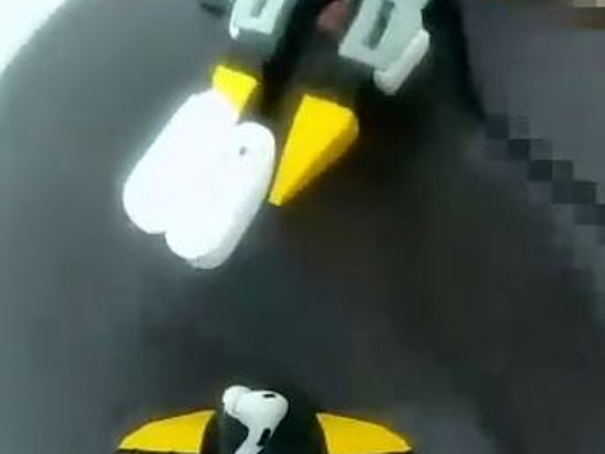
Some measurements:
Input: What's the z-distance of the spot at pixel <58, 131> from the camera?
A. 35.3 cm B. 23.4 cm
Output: B.
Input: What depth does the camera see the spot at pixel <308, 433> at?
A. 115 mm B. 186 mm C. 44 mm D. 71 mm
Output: A.
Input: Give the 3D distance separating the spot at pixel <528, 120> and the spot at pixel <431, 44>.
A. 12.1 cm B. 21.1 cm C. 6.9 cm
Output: C.
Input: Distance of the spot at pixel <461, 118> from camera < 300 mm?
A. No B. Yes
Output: B.
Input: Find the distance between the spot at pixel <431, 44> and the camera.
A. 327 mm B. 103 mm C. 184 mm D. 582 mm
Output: C.
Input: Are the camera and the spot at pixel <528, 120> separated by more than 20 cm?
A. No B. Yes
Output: A.
